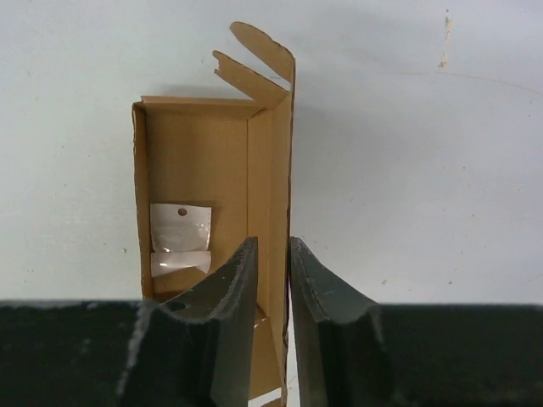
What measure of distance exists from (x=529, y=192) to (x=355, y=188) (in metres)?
0.271

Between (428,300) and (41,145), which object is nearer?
(41,145)

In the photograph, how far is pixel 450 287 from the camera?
0.429 metres

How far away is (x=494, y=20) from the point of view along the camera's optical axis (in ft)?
1.263

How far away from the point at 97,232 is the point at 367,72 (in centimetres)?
30.1

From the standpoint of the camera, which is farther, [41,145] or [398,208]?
[398,208]

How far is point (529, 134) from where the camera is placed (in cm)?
43.0

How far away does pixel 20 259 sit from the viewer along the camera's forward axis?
273mm

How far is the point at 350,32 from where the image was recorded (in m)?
0.333

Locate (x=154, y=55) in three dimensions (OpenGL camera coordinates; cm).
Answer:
(-9.9, 12.1, -28.2)

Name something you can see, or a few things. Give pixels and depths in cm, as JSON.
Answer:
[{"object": "plain brown cardboard box", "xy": [199, 153], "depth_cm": 29.9}]

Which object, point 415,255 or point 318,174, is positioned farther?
point 415,255

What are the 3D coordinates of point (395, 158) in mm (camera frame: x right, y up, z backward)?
(137, 45, -371)

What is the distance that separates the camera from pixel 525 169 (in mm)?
438

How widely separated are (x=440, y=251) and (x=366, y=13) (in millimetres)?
287

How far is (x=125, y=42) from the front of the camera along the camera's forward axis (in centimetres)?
27.4

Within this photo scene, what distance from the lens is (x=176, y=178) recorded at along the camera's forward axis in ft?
0.978

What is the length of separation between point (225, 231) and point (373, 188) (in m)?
0.169
